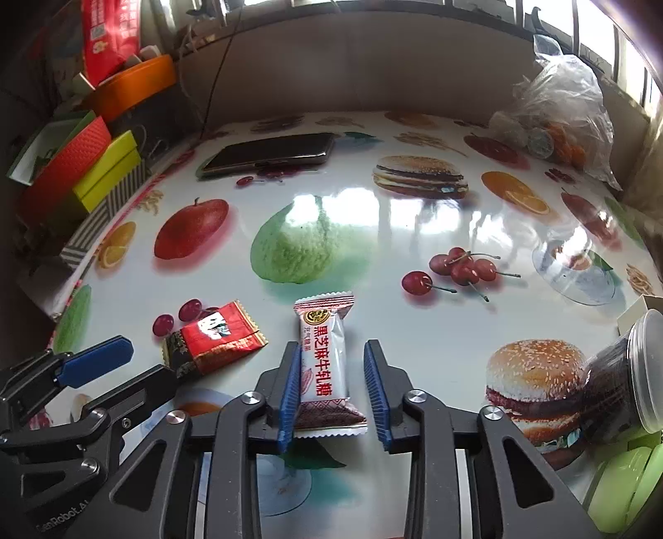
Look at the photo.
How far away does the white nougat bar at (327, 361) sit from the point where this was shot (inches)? 4.0 in.
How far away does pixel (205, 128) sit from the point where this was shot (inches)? 16.1 in.
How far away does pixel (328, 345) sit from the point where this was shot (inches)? 4.2 in.
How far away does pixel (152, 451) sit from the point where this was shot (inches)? 1.8 in.
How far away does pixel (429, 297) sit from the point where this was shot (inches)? 5.6 in.
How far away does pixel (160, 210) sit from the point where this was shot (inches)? 9.6 in.
